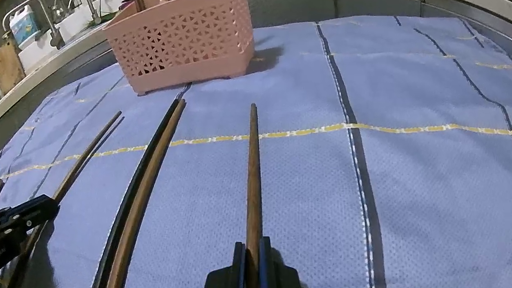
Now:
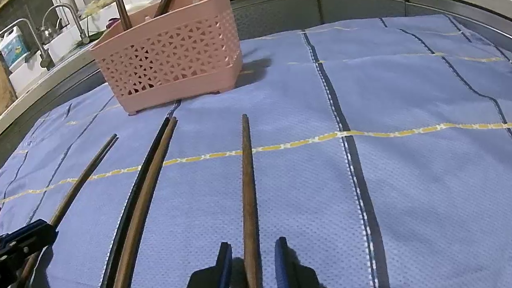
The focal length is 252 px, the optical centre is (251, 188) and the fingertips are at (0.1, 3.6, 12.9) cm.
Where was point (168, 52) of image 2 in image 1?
[181, 35]
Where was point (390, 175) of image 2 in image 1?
[393, 168]
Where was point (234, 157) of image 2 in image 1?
[241, 141]
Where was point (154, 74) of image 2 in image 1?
[165, 56]
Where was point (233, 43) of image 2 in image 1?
[247, 29]
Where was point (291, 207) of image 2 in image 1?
[294, 192]
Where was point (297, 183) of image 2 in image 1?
[301, 168]
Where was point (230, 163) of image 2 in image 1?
[236, 146]
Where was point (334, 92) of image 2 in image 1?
[343, 84]
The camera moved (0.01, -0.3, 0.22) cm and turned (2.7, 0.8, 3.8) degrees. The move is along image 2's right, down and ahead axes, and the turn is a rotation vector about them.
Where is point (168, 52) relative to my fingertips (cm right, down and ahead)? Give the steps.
In image 1: (181, 35)
Lens distortion: too large to triangulate
Estimated depth ≈ 22.4 cm
Right of the camera ≈ -8.6 cm
Down from the camera ≈ -14.1 cm
Offset = (right, down, depth) - fingertips = (-8.6, -14.1, 22.4) - (0.1, 3.6, 12.9) = (-8.7, -17.7, 9.5) cm
Is that point where the fingertips would close? no
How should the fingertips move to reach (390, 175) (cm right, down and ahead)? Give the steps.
In image 1: (393, 168)
Lens distortion: too large to triangulate
Estimated depth ≈ 13.6 cm
Right of the camera ≈ 8.3 cm
Down from the camera ≈ -0.8 cm
Offset = (right, down, depth) - fingertips = (8.3, -0.8, 13.6) - (0.1, 3.6, 12.9) = (8.2, -4.4, 0.7) cm
Is that point where the fingertips would close? no
